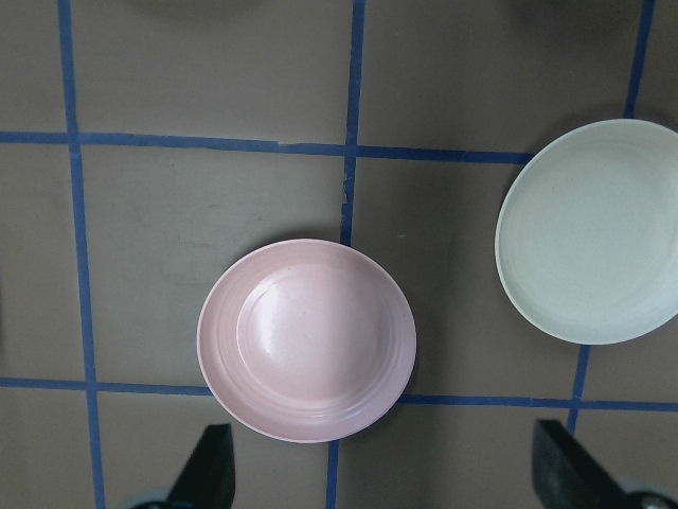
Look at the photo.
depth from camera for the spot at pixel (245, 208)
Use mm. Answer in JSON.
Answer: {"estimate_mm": 447}
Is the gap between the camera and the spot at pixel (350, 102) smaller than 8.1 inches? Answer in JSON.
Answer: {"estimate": false}
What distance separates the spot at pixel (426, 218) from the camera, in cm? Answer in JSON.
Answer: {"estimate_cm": 45.2}
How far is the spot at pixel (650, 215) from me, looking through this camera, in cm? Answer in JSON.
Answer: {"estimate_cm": 44.9}
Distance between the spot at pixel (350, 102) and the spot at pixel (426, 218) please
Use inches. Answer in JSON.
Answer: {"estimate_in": 4.9}
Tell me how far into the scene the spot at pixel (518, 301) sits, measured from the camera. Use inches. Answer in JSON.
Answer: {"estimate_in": 17.7}
